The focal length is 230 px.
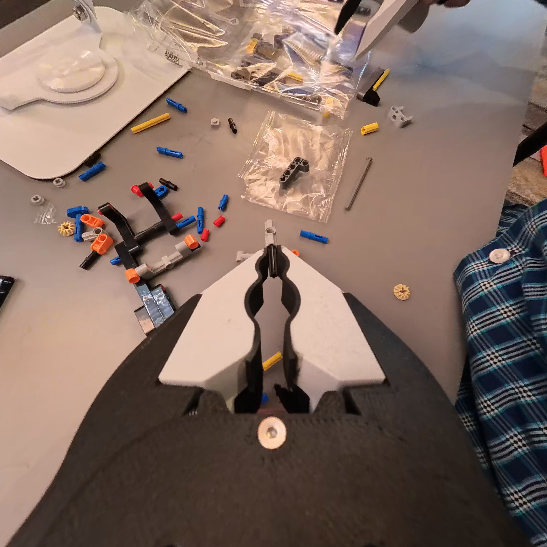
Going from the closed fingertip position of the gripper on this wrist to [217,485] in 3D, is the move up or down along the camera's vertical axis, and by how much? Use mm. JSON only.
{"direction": "down", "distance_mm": 54}

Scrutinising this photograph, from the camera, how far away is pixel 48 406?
0.484 ft

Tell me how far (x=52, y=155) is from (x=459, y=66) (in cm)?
46.1

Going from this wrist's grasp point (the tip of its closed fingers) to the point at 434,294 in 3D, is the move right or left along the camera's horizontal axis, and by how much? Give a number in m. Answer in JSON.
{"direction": "right", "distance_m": 0.130}

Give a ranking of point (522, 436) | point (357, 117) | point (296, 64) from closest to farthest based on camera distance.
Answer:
point (522, 436)
point (357, 117)
point (296, 64)

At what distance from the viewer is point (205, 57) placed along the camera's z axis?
0.870ft

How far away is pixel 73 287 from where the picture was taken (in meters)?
0.173

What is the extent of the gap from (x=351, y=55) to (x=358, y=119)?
4.04 inches

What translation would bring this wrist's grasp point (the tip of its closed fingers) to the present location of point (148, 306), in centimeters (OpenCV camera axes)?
(-8.9, 3.9, 1.1)

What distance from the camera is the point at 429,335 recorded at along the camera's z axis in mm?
174

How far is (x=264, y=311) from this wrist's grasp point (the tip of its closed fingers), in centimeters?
5.1

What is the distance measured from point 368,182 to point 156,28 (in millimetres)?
314

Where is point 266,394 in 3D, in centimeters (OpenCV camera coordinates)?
(-0.5, 8.0, 15.1)

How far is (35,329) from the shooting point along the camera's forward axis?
0.532ft

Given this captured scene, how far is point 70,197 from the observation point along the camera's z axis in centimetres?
19.8

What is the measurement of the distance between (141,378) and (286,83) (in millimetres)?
312

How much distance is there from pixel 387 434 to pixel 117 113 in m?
0.318

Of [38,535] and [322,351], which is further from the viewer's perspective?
[322,351]

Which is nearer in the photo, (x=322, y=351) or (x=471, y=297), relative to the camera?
(x=322, y=351)

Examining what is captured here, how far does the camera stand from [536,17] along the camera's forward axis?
32.8 centimetres

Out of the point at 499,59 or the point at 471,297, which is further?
the point at 499,59

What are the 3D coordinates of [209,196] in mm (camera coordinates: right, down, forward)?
(-57, -69, 206)

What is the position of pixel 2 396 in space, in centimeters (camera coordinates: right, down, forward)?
(-17.5, 7.9, 14.8)

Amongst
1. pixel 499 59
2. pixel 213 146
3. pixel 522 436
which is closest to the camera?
pixel 522 436

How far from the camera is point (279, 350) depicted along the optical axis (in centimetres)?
16.6

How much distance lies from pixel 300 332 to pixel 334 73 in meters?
0.317

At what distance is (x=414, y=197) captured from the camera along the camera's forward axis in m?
0.216
